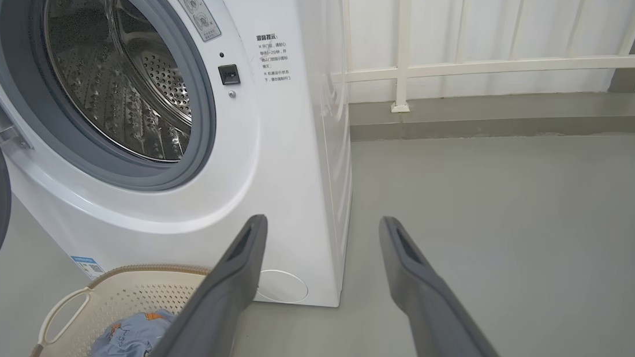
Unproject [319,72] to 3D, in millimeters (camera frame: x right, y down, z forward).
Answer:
(2, -128, 346)

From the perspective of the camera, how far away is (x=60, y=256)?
78.8cm

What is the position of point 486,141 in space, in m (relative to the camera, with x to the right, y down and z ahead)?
(0.605, -0.135, 1.033)

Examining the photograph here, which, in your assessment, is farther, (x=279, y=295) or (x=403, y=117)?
(x=403, y=117)

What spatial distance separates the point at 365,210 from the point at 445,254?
23.1 centimetres

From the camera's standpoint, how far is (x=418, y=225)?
2.389ft

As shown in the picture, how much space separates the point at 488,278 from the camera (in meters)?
0.58

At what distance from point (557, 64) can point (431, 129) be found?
47.8cm

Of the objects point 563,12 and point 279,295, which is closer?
point 279,295

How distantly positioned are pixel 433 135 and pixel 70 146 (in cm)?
105.7

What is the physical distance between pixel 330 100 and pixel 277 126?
11.4 centimetres

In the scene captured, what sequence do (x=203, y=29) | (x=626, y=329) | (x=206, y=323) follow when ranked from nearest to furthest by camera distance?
(x=206, y=323), (x=203, y=29), (x=626, y=329)

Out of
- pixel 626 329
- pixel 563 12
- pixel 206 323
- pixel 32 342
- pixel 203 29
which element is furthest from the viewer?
pixel 563 12

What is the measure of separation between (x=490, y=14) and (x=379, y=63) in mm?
401

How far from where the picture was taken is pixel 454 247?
65.9 cm

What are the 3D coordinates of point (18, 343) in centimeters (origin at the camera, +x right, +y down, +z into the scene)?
(-63.8, 35.5, 57.4)

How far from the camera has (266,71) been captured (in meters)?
0.30

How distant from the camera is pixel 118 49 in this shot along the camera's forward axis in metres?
0.61

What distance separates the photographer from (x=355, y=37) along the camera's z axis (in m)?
1.08

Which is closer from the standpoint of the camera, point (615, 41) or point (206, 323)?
point (206, 323)

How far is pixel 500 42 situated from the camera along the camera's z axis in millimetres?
1019

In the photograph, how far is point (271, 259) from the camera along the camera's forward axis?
1.590 feet

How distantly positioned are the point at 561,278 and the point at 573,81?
38.18 inches
